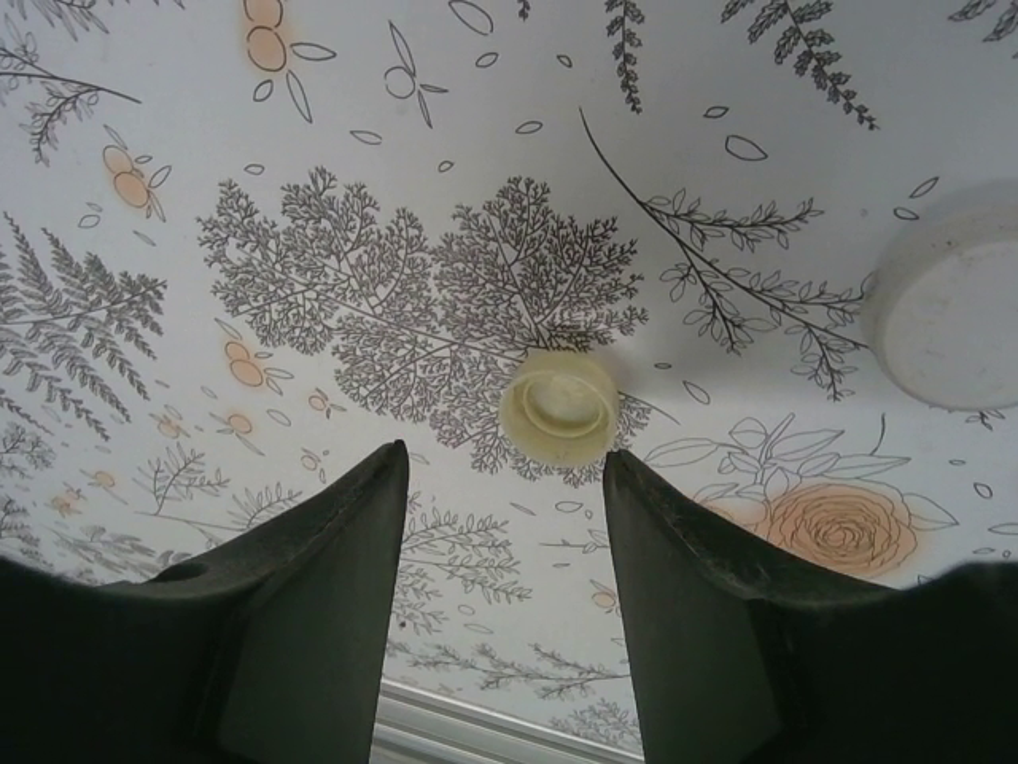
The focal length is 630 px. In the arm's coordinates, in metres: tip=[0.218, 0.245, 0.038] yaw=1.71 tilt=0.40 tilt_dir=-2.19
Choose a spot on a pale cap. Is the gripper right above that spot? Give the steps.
Pale cap: at (560, 408)
Going straight down, the gripper lands at: (529, 409)
Offset right in the picture ≈ 0.007 m
Offset up in the picture ≈ -0.002 m
Picture right, in the arm's axes = (cos(yaw), sin(yaw)) = (cos(1.71), sin(1.71)) = (-0.139, 0.990)
Picture up, in the arm's axes = (-sin(yaw), cos(yaw)) = (-0.990, -0.139)
Move = offset right × picture right + offset up × picture up = 0.007 × (-0.139, 0.990) + (-0.002) × (-0.990, -0.139) = (0.001, 0.007) m
Goal = tip + move = (0.218, 0.245) + (0.001, 0.007) = (0.219, 0.252) m
Length of the move = √(0.001² + 0.007²) = 0.007 m
Lined up (within 0.02 m)? 0.007 < 0.02, so yes
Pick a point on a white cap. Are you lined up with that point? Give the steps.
White cap: at (955, 311)
Going straight down, the gripper lands at: (529, 409)
Offset right in the picture ≈ 0.085 m
Offset up in the picture ≈ 0.044 m
Picture right, in the arm's axes = (cos(yaw), sin(yaw)) = (cos(1.71), sin(1.71)) = (-0.139, 0.990)
Picture up, in the arm's axes = (-sin(yaw), cos(yaw)) = (-0.990, -0.139)
Move = offset right × picture right + offset up × picture up = 0.085 × (-0.139, 0.990) + 0.044 × (-0.990, -0.139) = (-0.055, 0.078) m
Goal = tip + move = (0.218, 0.245) + (-0.055, 0.078) = (0.163, 0.323) m
Length of the move = √((-0.055)² + 0.078²) = 0.095 m
Lined up (within 0.02 m)? 0.095 ≥ 0.02, so no
